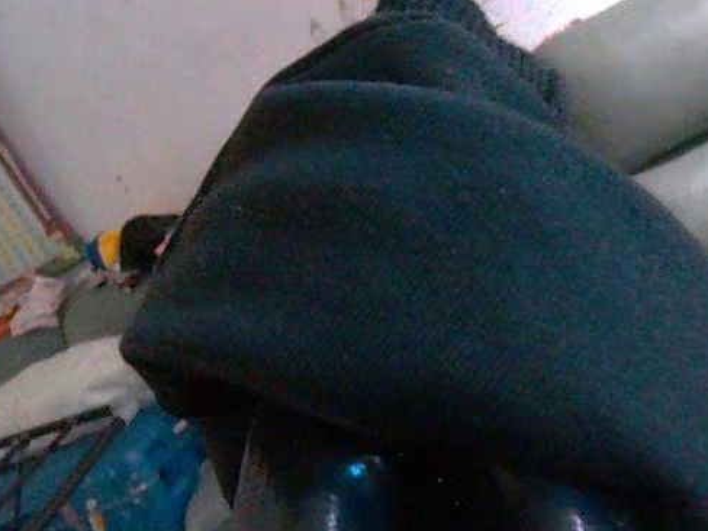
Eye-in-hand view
Depth reading at pixel (641, 282), in millimeters? Roughly is fine.
60
Depth reading at pixel (328, 195), in millimeters? Roughly is fine.
61
Depth reading at pixel (354, 209), in millimeters? Roughly is fine.
59
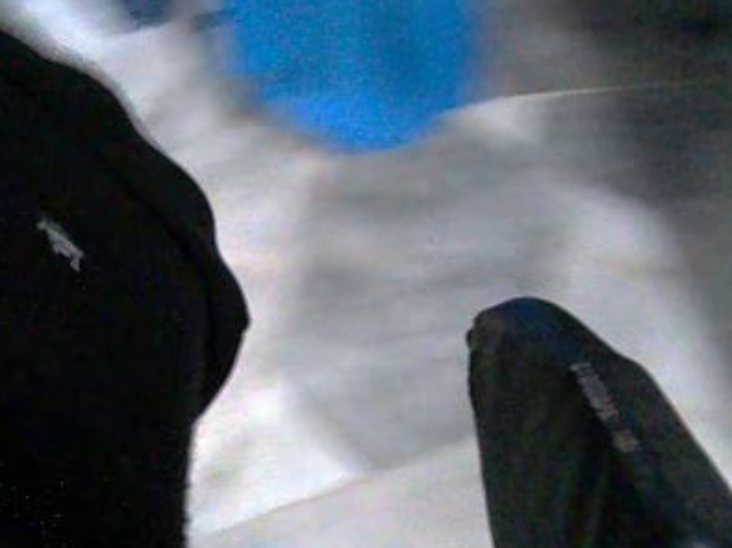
Depth reading at pixel (586, 161), in millimeters? Roughly is fine.
893
Depth reading at pixel (399, 473), in millimeters? Roughly is fine.
736
Depth reading at pixel (443, 163), in millimeters? Roughly is fine.
908
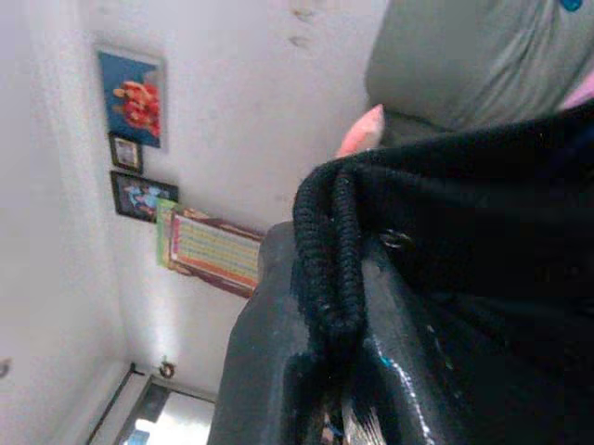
Depth reading at pixel (504, 325), in millimeters? Roughly is fine.
99
Depth reading at pixel (493, 77), in millimeters? Roughly is fine.
934
Depth reading at pixel (535, 205), in millimeters? Roughly is fine.
92
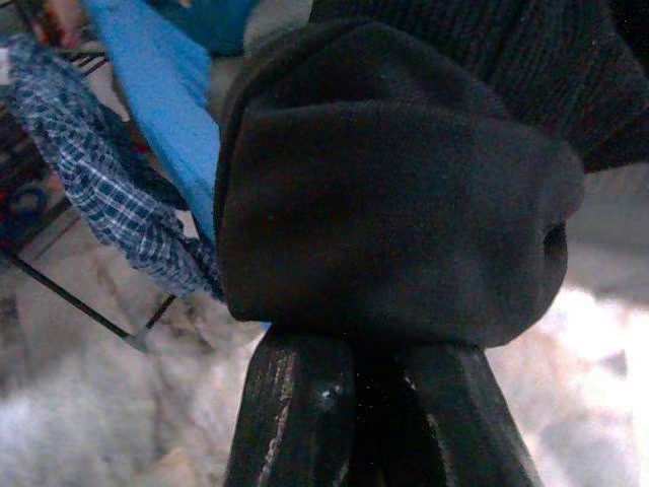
Depth reading at pixel (511, 179), in millimeters? Roughly is fine.
65
Depth reading at pixel (149, 230), in millimeters? Roughly is fine.
431
Depth reading at pixel (578, 419), in millimeters? Roughly is fine.
725
